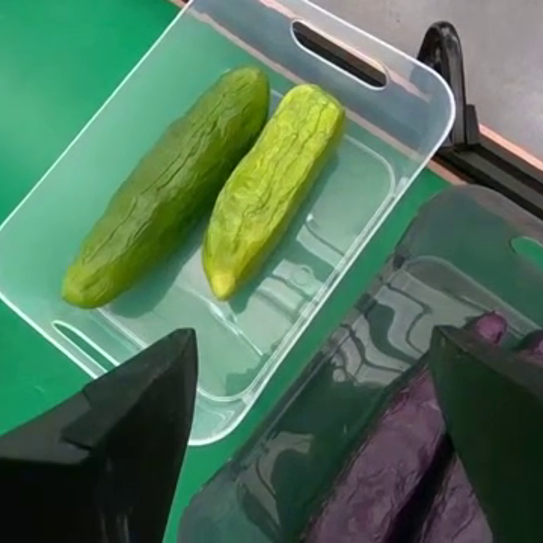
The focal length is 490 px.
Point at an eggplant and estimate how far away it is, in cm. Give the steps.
Pixel: (373, 489)
Endpoints: (358, 449), (418, 484)
Apparent size = sqrt((418 - 358)^2 + (484 - 449)^2) = 69 px
Physical size ≈ 2.9 cm
Distance from the camera = focal length * physical size / apparent size = 490 * 2.9 / 69 = 20.6 cm
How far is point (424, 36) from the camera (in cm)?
29.0
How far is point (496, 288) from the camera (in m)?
0.257
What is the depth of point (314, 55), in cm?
25.6
